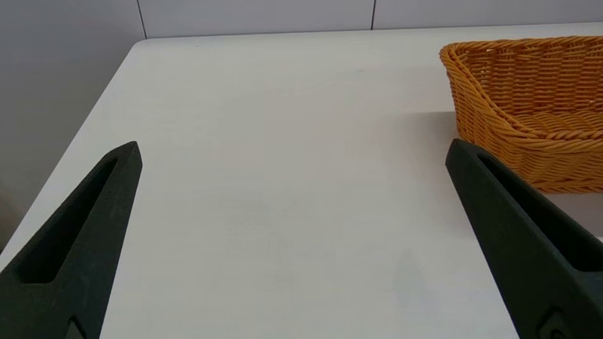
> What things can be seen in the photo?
A woven basket, a white table, grey panels and two dark gripper fingers.
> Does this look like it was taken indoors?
Yes, it looks indoors.
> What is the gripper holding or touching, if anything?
The gripper isn't holding or touching anything.
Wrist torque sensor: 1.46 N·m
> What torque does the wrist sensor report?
The wrist sensor reports a torque of 1.46 N·m.
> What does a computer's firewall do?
A firewall filters network traffic to block unwanted connections.
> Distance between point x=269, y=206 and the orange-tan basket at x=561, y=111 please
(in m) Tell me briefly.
That's roughly 0.398 m.
